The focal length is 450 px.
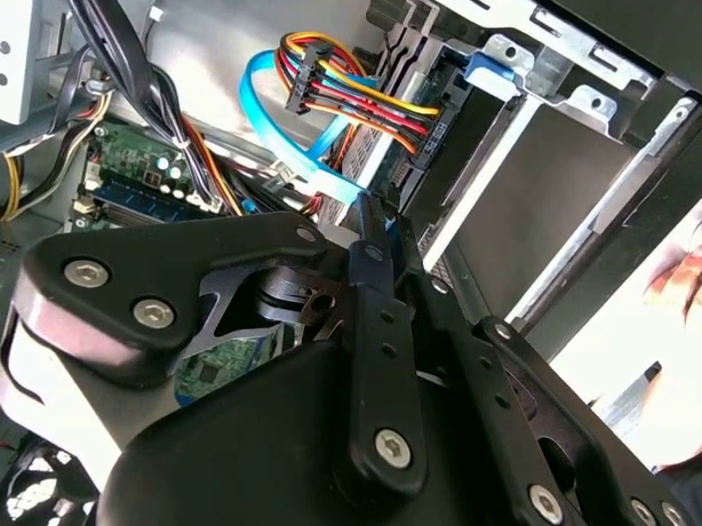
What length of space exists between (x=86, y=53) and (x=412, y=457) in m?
0.23

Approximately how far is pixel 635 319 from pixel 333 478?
1.412ft

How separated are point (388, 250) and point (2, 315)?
289mm

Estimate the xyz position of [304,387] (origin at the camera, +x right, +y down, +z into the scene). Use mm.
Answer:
(-8, 22, 79)

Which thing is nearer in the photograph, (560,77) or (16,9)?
(16,9)

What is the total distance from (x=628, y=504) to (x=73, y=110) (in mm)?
289

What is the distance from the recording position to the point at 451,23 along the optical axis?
0.534 feet

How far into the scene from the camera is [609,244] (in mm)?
162

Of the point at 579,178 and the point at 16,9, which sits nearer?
the point at 16,9

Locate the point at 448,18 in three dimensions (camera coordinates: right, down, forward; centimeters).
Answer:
(3.6, -9.0, 16.4)

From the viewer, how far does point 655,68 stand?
13.6 centimetres

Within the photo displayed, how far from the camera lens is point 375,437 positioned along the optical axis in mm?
66

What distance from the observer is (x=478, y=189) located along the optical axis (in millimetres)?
171

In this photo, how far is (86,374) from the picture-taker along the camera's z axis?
0.07 metres

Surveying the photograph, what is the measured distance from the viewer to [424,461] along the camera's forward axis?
0.219 ft

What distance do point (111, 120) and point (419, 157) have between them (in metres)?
0.23

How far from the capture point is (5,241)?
0.958ft

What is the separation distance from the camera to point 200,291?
0.09 m

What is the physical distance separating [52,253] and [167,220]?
244 millimetres

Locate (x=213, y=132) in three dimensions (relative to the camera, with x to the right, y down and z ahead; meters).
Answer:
(-0.094, -0.089, 0.306)

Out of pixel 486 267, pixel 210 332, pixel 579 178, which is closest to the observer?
pixel 210 332

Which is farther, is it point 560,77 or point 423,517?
point 560,77

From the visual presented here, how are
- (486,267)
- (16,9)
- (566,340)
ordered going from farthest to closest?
(486,267) → (566,340) → (16,9)
